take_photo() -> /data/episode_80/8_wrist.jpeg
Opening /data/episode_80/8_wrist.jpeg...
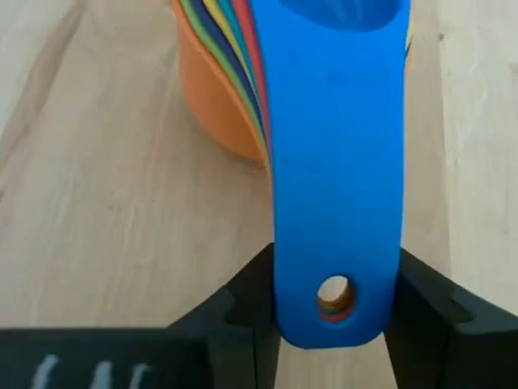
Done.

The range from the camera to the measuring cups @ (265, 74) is 3 inches.
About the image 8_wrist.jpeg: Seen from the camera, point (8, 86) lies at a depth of 6 inches.
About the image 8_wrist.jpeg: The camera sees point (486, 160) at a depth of 7 inches.
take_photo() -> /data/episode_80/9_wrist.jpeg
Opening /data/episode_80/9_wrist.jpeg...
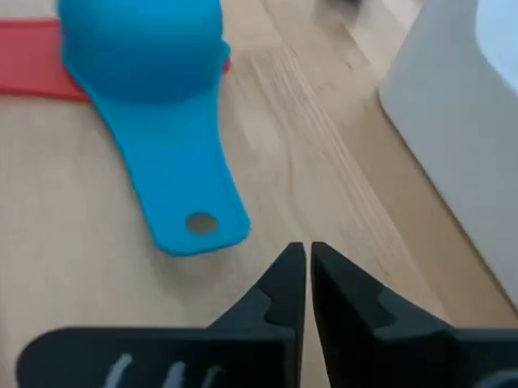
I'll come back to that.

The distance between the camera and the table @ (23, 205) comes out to 5 inches.
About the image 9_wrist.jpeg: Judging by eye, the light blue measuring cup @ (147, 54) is 5 inches from the camera.
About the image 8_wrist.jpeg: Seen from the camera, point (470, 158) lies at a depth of 7 inches.
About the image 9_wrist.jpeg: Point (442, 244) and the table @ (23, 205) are 6 inches apart.
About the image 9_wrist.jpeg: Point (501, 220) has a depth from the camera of 5 inches.
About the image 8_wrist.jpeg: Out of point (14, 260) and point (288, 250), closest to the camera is point (288, 250).
